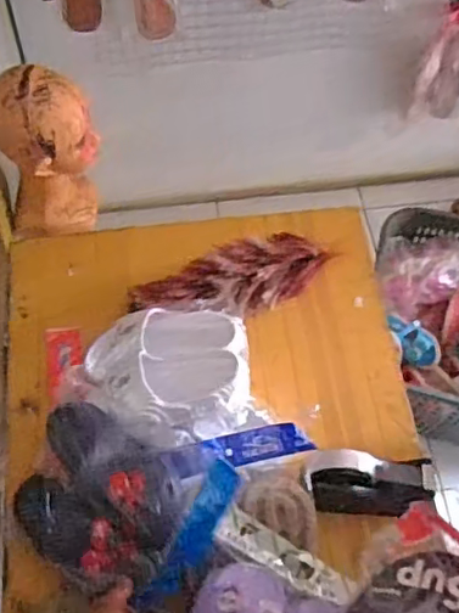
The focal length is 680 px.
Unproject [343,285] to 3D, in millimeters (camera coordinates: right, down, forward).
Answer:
(174, -30, 1074)

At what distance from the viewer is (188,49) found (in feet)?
5.235

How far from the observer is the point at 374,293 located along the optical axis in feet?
3.486

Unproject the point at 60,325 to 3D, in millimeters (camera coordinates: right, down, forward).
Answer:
(-263, 30, 1035)

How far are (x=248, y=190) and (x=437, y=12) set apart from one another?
64.2 centimetres

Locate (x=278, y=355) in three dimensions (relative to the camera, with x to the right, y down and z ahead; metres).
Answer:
(0.070, 0.075, 1.008)

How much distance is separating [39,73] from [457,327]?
1062mm

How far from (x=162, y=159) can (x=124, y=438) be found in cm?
122.3

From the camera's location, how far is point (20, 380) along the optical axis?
992 millimetres

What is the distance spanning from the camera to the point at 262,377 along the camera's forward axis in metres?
0.985

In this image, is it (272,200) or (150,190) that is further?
(272,200)

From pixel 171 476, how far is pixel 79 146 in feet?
1.704

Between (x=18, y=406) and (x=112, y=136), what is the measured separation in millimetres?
1018

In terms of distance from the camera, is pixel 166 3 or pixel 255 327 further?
pixel 166 3

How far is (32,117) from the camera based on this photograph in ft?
3.046

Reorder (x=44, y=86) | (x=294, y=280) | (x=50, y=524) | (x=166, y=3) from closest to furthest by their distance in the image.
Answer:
(x=50, y=524) → (x=44, y=86) → (x=294, y=280) → (x=166, y=3)

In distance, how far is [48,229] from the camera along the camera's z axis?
3.753 ft

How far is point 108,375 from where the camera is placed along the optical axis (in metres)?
0.908

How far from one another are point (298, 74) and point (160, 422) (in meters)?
1.194

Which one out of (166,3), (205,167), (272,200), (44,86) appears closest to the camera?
(44,86)

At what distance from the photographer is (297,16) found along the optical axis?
1.658m

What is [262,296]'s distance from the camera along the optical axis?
1.019 m

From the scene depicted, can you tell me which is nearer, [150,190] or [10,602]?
[10,602]
